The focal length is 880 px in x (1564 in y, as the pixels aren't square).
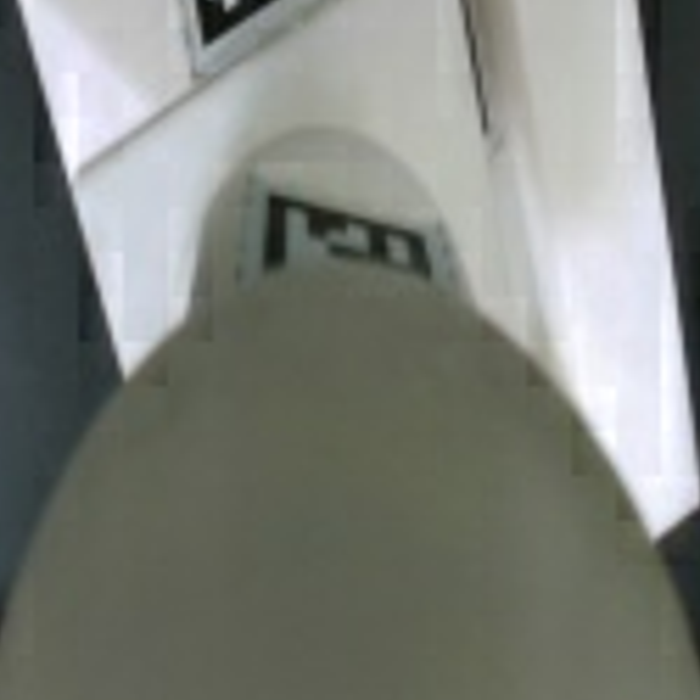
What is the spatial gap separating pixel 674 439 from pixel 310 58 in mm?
98

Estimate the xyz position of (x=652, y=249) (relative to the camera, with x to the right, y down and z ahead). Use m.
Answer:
(0.056, -0.011, 0.172)

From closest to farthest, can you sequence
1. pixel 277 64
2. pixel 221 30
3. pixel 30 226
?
pixel 277 64 < pixel 221 30 < pixel 30 226

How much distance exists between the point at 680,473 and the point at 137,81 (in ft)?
0.376

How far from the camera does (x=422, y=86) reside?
0.399 feet

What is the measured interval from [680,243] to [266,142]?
12.0 cm

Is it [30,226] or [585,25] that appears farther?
[30,226]

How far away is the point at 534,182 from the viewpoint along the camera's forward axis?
169 millimetres

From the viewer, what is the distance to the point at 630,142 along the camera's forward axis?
0.544 ft

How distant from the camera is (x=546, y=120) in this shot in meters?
0.162

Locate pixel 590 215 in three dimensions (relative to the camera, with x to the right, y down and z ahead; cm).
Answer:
(4.4, -1.4, 16.8)

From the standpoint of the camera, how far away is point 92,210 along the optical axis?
119 millimetres

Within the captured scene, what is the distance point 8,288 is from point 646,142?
5.08 inches

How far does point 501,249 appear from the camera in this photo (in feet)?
0.424

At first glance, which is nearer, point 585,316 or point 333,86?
point 333,86

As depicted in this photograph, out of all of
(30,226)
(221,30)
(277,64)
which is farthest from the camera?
(30,226)

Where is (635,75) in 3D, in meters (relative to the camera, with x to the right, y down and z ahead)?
(0.051, -0.028, 0.163)

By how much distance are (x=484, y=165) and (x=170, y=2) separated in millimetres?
63

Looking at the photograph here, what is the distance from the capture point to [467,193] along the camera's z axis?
0.413 feet

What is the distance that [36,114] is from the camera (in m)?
0.177

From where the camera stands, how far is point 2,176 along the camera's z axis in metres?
0.179

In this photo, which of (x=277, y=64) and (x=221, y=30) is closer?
(x=277, y=64)
